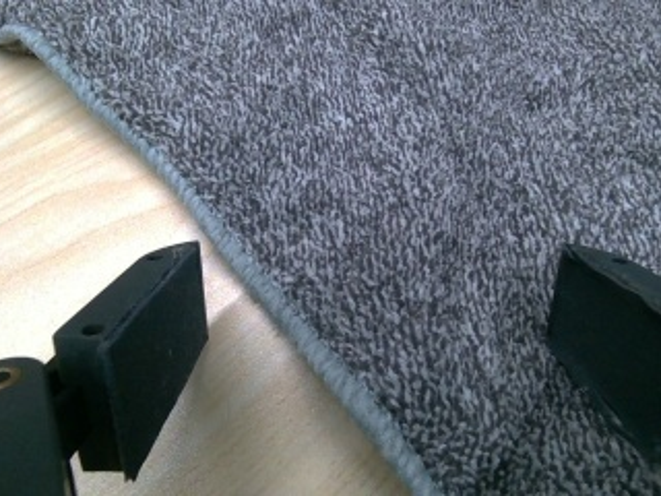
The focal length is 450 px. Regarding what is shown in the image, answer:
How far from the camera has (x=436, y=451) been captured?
3.19 inches

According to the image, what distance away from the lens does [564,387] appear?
8.6cm

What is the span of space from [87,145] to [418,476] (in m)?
0.125

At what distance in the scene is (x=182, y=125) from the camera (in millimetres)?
121

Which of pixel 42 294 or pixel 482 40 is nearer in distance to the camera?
pixel 42 294

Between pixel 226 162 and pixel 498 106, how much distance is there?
0.262ft

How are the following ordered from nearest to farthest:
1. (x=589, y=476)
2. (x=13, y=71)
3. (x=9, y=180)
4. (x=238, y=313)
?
(x=589, y=476) < (x=238, y=313) < (x=9, y=180) < (x=13, y=71)

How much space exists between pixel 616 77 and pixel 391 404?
12.8cm

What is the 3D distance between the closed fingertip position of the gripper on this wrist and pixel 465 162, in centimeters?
3.8

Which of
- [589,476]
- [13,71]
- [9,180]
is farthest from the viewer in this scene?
[13,71]

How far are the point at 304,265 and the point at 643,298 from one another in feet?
0.204

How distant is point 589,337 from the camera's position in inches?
3.18

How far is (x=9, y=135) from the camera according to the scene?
0.448 feet

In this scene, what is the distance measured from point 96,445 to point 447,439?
58mm

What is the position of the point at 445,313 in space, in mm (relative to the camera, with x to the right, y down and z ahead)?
(24, 14, 93)

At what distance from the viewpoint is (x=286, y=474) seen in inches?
3.61

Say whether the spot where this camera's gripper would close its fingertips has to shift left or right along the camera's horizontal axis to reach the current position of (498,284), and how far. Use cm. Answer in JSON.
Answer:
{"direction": "right", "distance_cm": 2.5}

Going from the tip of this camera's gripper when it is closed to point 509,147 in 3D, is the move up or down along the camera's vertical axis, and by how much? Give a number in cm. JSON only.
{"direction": "up", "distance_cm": 3.5}

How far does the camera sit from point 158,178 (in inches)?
4.68

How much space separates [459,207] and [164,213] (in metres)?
0.074

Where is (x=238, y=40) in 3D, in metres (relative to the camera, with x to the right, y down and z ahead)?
(-0.029, -0.067, 0.144)

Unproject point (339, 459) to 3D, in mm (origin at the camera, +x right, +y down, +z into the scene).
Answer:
(2, 43, 91)

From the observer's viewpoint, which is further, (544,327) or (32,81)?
(32,81)

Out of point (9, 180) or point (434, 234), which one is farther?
point (9, 180)

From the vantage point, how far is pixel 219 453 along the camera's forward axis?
94mm

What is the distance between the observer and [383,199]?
0.348 feet

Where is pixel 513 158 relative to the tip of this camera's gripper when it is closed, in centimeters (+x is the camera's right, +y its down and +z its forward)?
(3.7, -3.1, 0.4)
